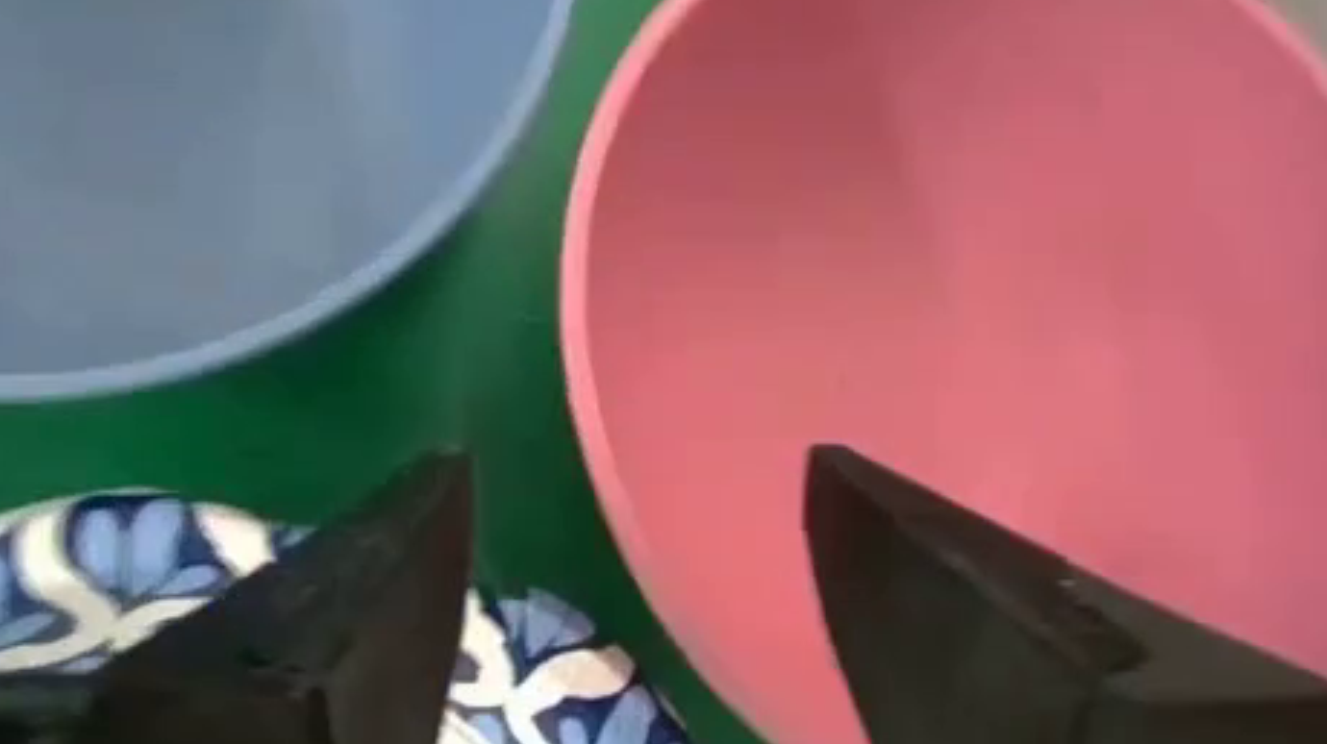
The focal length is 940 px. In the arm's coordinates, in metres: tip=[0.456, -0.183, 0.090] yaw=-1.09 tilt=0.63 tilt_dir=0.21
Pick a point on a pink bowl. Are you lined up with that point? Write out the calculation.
Pink bowl: at (1011, 284)
Spot straight below the gripper: (530, 519)
Error right in the image ≈ 0.104 m
Error up in the image ≈ 0.051 m
Image right, in the arm's axes = (cos(yaw), sin(yaw)) = (cos(-1.09), sin(-1.09)) = (0.462, -0.887)
Image up, in the arm's axes = (-sin(yaw), cos(yaw)) = (0.887, 0.462)
Move = error right · image right + error up · image up = 0.104 · (0.462, -0.887) + 0.051 · (0.887, 0.462) = (0.093, -0.069) m
Target = tip + move = (0.456, -0.183) + (0.093, -0.069) = (0.549, -0.252) m
Length of the move = √(0.093² + (-0.069)²) = 0.116 m
Lined up (within 0.02 m)? 0.116 ≥ 0.02, so no
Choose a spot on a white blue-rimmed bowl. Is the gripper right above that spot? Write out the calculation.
White blue-rimmed bowl: at (119, 555)
Spot straight below the gripper: (530, 519)
Error right in the image ≈ -0.066 m
Error up in the image ≈ -0.008 m
Image right, in the arm's axes = (cos(yaw), sin(yaw)) = (cos(-1.09), sin(-1.09)) = (0.462, -0.887)
Image up, in the arm's axes = (-sin(yaw), cos(yaw)) = (0.887, 0.462)
Move = error right · image right + error up · image up = -0.066 · (0.462, -0.887) + (-0.008) · (0.887, 0.462) = (-0.038, 0.055) m
Target = tip + move = (0.456, -0.183) + (-0.038, 0.055) = (0.418, -0.128) m
Length of the move = √((-0.038)² + 0.055²) = 0.067 m
Lined up (within 0.02 m)? 0.067 ≥ 0.02, so no
